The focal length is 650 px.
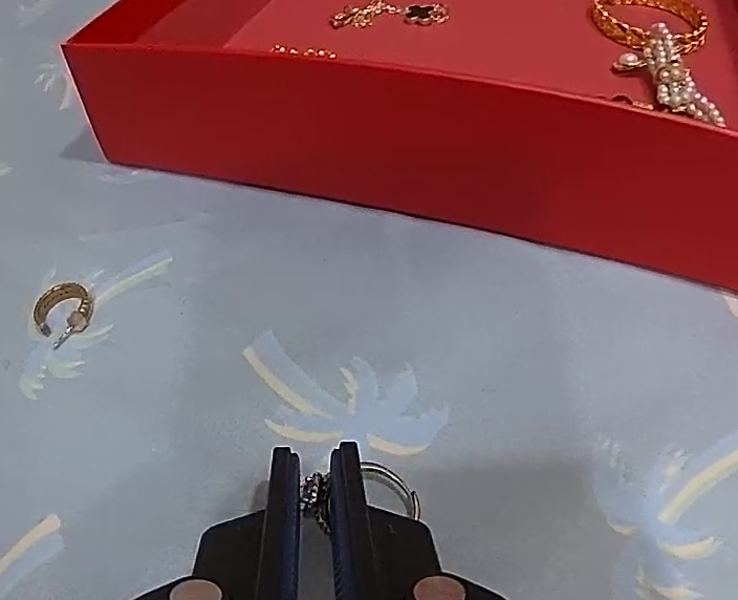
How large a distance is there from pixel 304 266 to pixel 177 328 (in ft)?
0.127

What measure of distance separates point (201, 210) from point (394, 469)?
10.5 cm

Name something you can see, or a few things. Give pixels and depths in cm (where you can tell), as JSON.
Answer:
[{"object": "black clover", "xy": [395, 14], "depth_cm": 27.9}, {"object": "silver ring", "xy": [382, 486]}, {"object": "gold bangle", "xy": [647, 16]}, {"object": "red box", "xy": [469, 150], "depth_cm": 16.2}]

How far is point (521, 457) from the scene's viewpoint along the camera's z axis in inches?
5.39

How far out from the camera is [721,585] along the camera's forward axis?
113 millimetres

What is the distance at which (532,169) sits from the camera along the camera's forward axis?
0.523 feet

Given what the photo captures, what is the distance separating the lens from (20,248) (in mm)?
191

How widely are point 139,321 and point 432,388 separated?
0.263 feet

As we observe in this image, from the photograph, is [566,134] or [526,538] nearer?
[526,538]

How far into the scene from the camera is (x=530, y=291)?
16.8 cm

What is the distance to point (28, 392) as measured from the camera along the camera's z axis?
0.154 metres

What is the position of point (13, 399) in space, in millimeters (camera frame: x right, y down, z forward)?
(-94, 26, 152)

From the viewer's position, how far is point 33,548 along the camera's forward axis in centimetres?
12.6

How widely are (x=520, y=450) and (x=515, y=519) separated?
17 mm

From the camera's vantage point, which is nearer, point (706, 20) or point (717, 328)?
point (717, 328)

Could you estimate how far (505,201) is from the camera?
171 millimetres

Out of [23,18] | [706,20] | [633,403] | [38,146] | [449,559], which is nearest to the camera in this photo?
[449,559]

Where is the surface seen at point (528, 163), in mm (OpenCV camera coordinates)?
(41, -34, 159)
